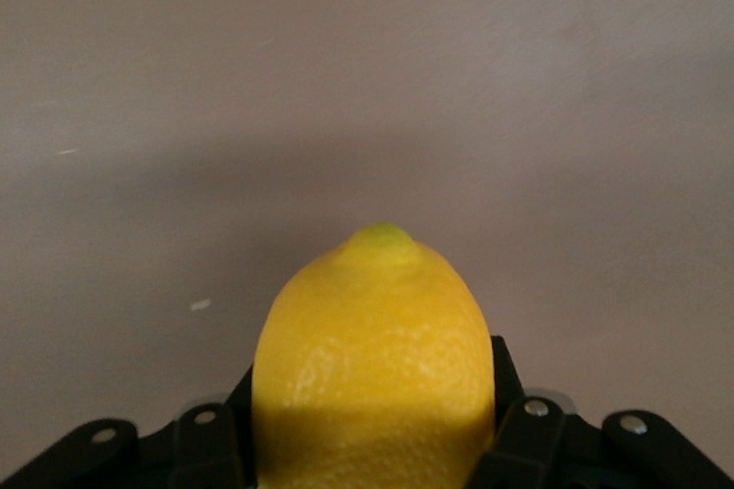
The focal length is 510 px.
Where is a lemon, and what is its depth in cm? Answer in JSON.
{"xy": [372, 395], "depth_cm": 10.7}
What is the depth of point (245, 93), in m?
0.253
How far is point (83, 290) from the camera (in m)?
0.261
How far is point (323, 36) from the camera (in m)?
0.251
